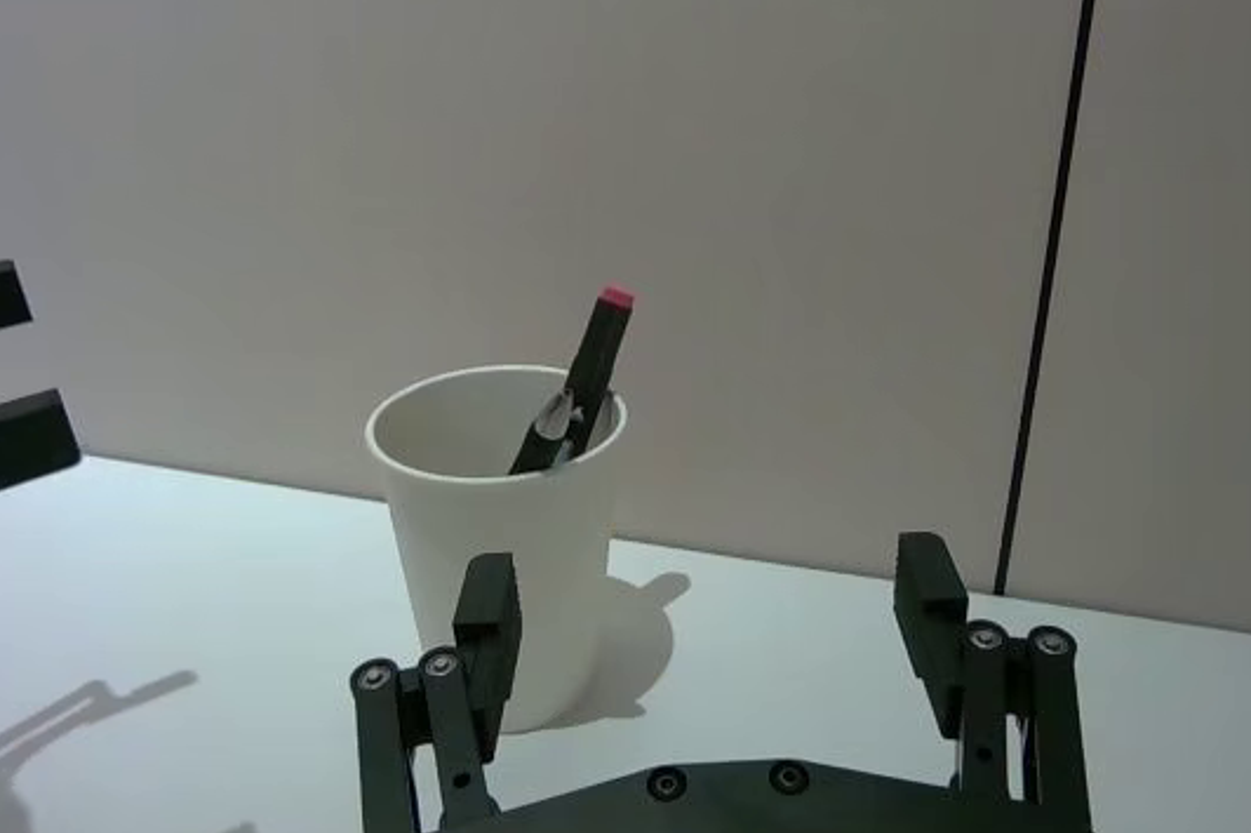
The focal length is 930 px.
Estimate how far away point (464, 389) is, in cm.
35.2
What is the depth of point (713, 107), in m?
0.37
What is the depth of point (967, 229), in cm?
36.1
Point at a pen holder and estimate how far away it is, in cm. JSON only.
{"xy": [443, 438], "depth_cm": 34.8}
